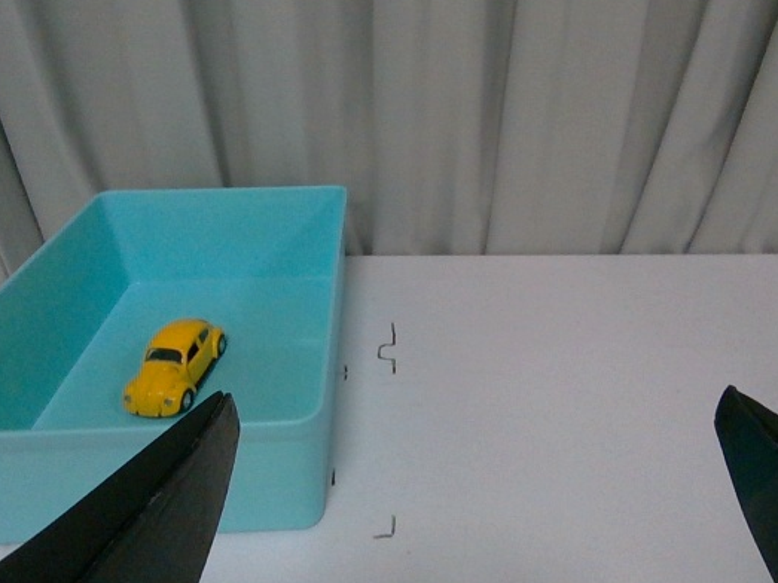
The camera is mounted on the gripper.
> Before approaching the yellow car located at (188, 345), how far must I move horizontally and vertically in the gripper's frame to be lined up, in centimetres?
18.0 cm to the left / 20.4 cm down
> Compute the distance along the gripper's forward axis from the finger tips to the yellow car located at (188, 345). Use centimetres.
28.5 cm
